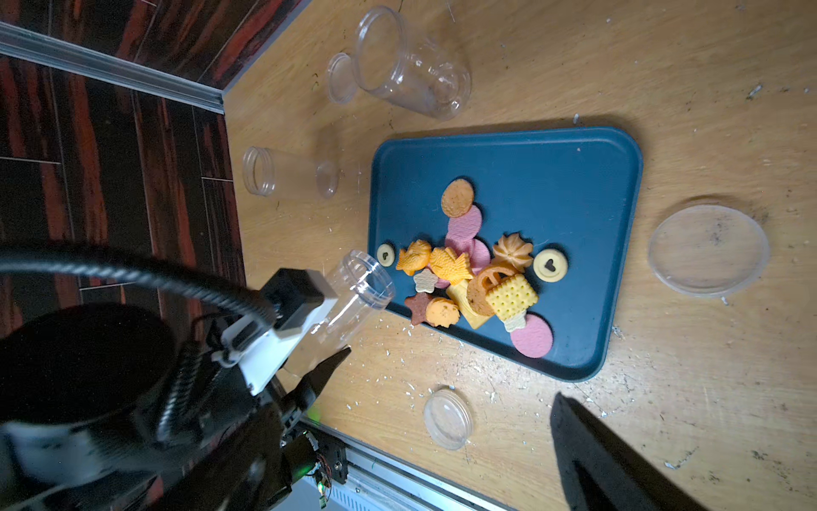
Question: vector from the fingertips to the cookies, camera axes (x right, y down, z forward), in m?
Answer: 0.060, -0.028, 0.220

